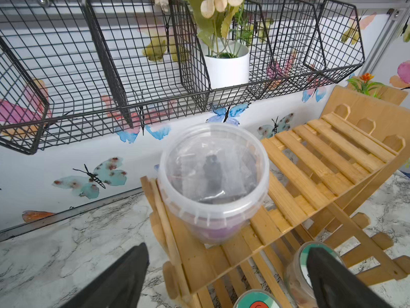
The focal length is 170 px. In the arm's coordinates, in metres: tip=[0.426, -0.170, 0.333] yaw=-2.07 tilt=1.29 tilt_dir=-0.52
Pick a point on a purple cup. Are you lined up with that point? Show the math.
Purple cup: pixel (212, 181)
Spot straight below the gripper: (223, 277)
Gap right in the picture ≈ -0.009 m
Gap up in the picture ≈ 0.028 m
Picture right, in the arm's axes = (cos(yaw), sin(yaw)) = (cos(-2.07), sin(-2.07)) = (-0.479, -0.878)
Picture up, in the arm's axes = (-sin(yaw), cos(yaw)) = (0.878, -0.479)
Move = gap right * picture right + gap up * picture up = -0.009 * (-0.479, -0.878) + 0.028 * (0.878, -0.479) = (0.029, -0.006) m
Target = tip + move = (0.426, -0.170) + (0.029, -0.006) = (0.455, -0.176) m
Distance to move = sqrt(0.029^2 + (-0.006)^2) = 0.030 m
Lined up (within 0.02 m)? 0.030 >= 0.02, so no
